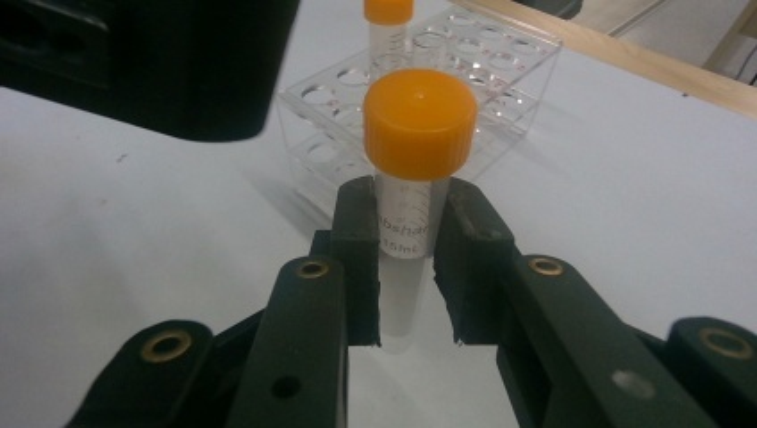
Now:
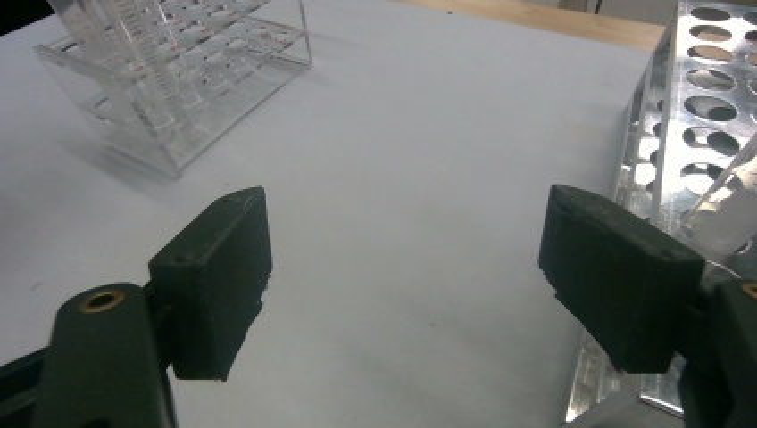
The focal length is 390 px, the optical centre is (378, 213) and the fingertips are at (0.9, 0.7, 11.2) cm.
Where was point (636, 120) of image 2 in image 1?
out of view
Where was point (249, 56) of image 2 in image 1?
[480, 124]
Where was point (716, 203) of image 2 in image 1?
out of view
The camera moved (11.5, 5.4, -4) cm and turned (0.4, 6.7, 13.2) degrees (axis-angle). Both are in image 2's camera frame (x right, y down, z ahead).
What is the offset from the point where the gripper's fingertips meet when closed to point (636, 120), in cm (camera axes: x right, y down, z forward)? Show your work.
In image 1: out of view, so can't triangulate
Estimated depth ≈ 25.0 cm
Right of the camera ≈ 16.8 cm
Down from the camera ≈ -6.1 cm
From the fingertips = (right, down, depth) − fingertips = (16.8, -6.1, 25.0) − (0.9, 0.7, 11.2) = (15.9, -6.8, 13.8) cm
Between the fingers? no
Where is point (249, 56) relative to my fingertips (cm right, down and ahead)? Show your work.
In image 1: (480, 124)
Lens distortion: small
Corrected for the turn = (480, 124) rotated by (-0.4, -6.7, -13.2) degrees = (411, 113)
Disparity in x = 411 − 249 = 162 px
Pixels from centre = 411 − 378 = 33 px
Depth = (focal length × move right − pixels from centre × move ahead) ÷ disparity = (390 × 11.5 − 33 × (-4)) ÷ 162 = (4485 − (-132)) ÷ 162 = 4617 ÷ 162 = 28.5 cm
Right of the camera = (x − centre x) × depth ÷ focal length = (249 − 378) × 28.5 ÷ 390 = -9.4 cm
Down from the camera = (y − centre y) × depth ÷ focal length = (56 − 213) × 28.5 ÷ 390 = -11.5 cm
From the fingertips = (right, down, depth) − fingertips = (-9.4, -11.5, 28.5) − (0.9, 0.7, 11.2) = (-10.3, -12.2, 17.3) cm
Between the fingers? no
